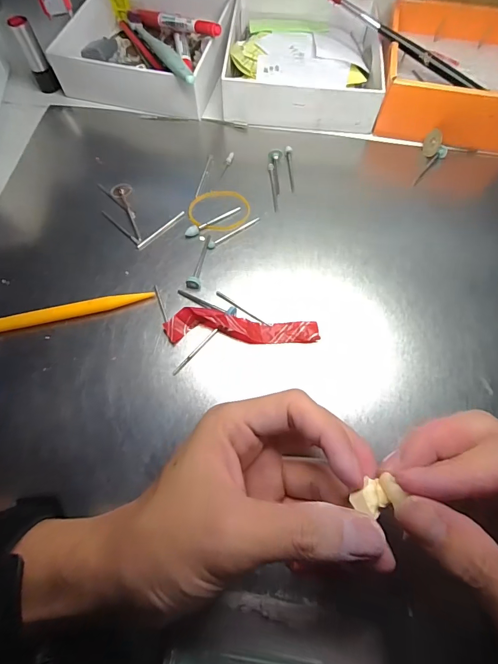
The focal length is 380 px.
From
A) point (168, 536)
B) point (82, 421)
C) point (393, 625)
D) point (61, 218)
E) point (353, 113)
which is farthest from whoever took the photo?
point (61, 218)

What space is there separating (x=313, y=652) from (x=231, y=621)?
0.041 metres

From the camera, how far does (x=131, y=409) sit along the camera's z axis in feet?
0.767

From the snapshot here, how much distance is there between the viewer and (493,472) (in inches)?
5.56

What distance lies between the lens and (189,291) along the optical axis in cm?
25.7

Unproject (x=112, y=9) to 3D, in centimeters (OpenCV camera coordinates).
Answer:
(-14.0, -33.0, 34.8)

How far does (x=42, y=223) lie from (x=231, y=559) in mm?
324

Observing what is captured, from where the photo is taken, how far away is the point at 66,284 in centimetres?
38.2

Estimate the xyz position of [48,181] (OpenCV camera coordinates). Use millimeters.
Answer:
(-186, -141, 335)

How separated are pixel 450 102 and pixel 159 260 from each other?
25.8 cm

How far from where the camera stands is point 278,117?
304 mm

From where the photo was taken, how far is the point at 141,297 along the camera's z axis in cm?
25.3

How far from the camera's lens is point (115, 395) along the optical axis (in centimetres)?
23.6

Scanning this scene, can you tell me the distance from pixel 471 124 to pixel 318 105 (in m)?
0.124

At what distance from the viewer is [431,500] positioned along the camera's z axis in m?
0.143

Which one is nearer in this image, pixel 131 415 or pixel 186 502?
pixel 186 502

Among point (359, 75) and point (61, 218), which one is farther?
point (61, 218)

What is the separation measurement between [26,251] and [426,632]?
378 millimetres

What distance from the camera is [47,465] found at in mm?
226

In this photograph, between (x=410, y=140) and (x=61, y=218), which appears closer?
(x=410, y=140)

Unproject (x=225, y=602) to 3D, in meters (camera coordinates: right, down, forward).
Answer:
(-0.012, 0.129, 0.202)

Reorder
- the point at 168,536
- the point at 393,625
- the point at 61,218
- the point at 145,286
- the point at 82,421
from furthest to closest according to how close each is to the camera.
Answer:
the point at 61,218
the point at 145,286
the point at 82,421
the point at 393,625
the point at 168,536
